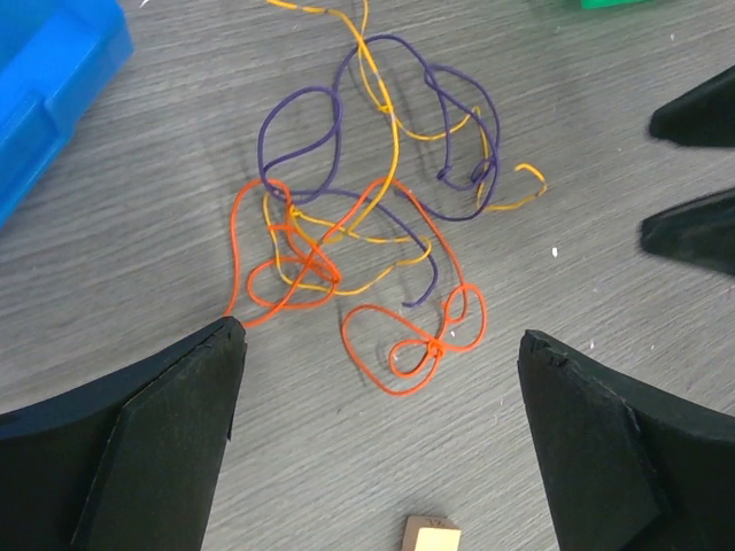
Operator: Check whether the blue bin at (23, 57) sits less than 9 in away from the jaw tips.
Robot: Yes
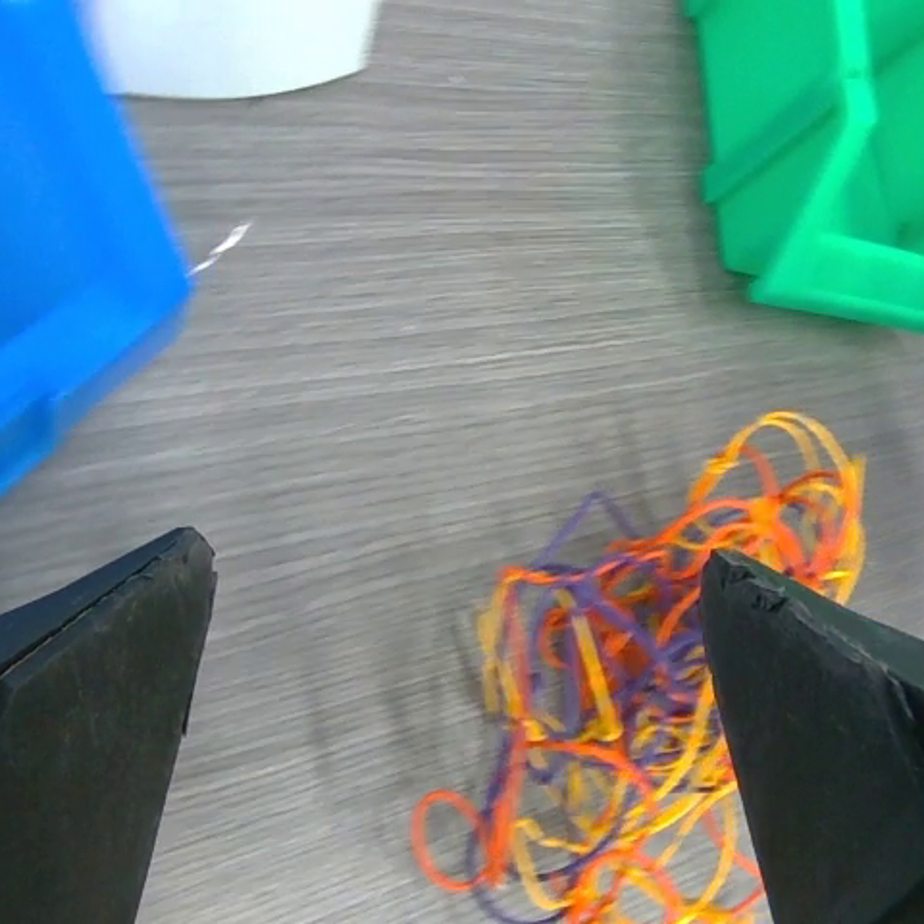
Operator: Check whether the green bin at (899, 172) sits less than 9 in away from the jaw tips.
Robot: No
